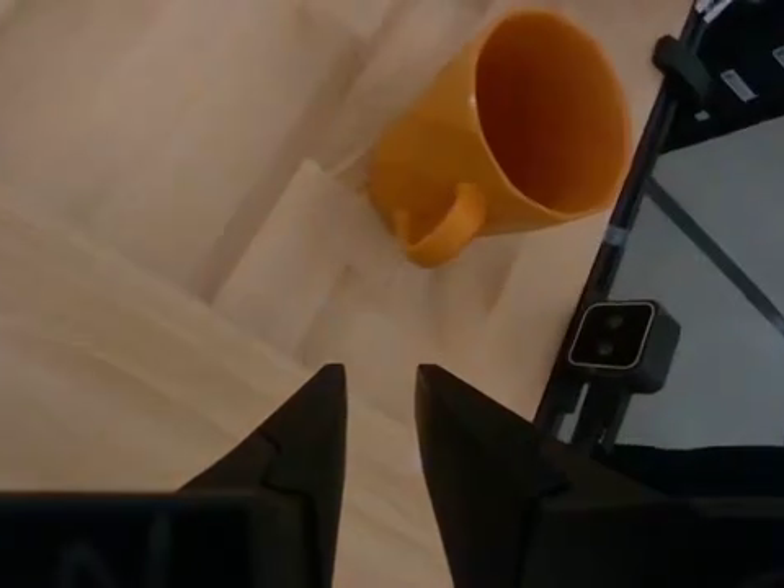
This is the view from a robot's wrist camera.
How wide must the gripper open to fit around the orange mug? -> approximately 0.076 meters
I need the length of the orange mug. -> approximately 0.120 meters
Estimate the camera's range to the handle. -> approximately 0.211 meters
